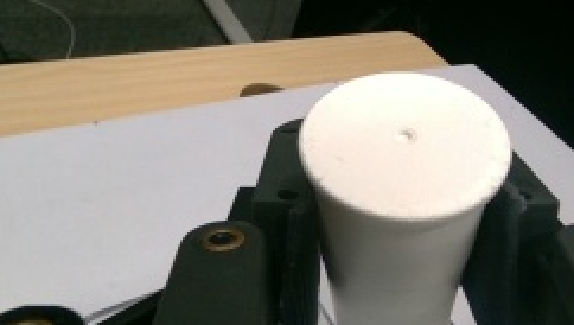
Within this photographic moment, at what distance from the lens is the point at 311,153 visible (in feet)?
0.275

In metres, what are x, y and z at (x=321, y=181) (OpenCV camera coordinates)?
(0.006, 0.003, 0.080)

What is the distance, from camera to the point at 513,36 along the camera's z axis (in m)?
0.958

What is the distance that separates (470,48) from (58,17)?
1137mm

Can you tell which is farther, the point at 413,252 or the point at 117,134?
the point at 117,134

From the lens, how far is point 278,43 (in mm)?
519

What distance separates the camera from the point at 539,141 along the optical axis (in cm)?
47.4

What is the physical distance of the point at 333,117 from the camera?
0.293ft

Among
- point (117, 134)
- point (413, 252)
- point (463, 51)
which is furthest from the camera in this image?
point (463, 51)

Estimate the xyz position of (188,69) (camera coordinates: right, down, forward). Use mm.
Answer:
(-83, -80, 455)

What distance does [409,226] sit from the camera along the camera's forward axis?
7.5 centimetres

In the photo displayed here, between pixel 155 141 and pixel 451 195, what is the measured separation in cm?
30.4

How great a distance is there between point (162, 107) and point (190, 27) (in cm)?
129.8

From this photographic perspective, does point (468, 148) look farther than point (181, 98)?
No

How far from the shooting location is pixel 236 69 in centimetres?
47.1

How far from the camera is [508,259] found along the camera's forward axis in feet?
0.263

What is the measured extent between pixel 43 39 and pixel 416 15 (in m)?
0.981

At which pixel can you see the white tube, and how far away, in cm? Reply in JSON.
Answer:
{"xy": [397, 266], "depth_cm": 8.3}
